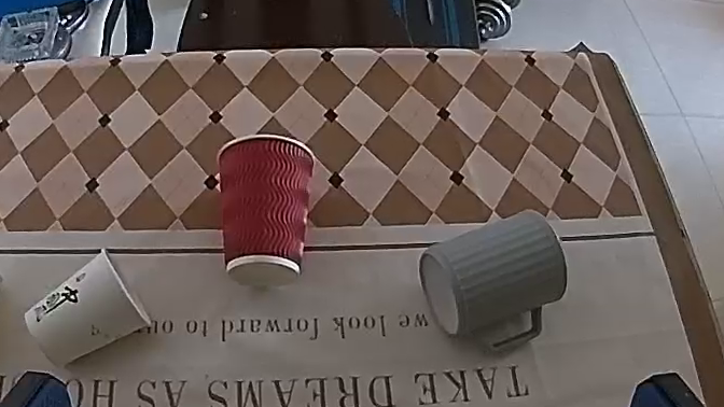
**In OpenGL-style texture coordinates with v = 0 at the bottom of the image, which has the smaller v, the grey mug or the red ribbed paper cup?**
the grey mug

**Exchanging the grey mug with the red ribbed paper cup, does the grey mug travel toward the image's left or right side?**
left

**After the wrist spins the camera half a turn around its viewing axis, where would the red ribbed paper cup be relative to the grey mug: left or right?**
right

